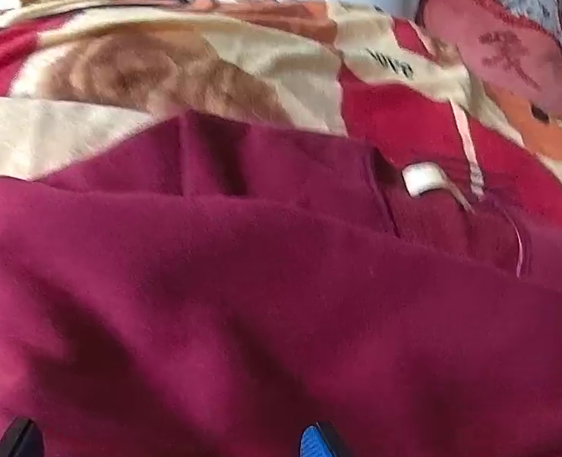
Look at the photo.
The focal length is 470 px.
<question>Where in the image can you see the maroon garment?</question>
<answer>(291, 322)</answer>
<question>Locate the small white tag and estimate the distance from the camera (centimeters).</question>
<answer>(424, 178), 27 centimeters</answer>
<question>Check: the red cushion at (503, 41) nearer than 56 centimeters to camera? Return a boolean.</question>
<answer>False</answer>
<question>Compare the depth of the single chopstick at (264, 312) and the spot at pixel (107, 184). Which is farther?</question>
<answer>Not visible.</answer>
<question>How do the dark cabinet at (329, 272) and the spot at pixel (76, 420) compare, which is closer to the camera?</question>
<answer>Dark cabinet not found.</answer>
